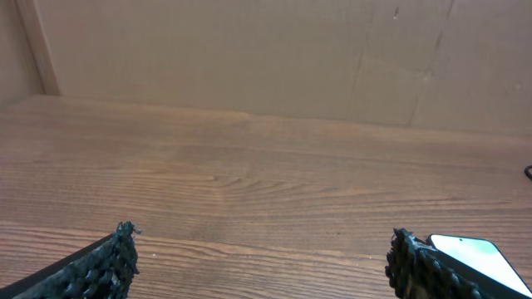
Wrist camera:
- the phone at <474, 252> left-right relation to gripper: right
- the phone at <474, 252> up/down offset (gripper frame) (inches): 6 down
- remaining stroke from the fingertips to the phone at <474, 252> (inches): 6
